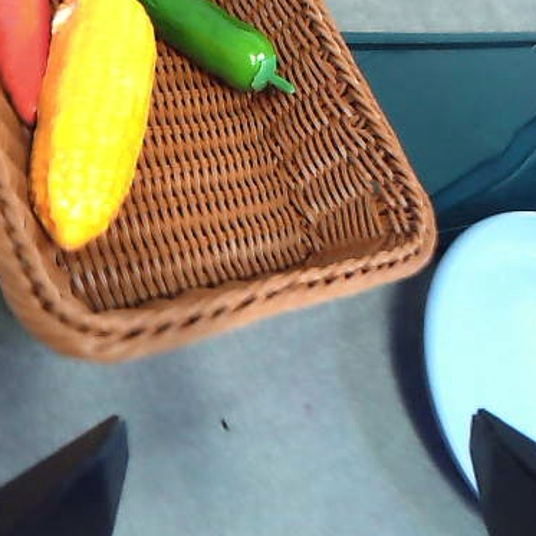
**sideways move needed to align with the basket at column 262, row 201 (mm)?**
It comes to 22 millimetres to the left.

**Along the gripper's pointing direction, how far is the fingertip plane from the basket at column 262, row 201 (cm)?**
Approx. 24 centimetres.

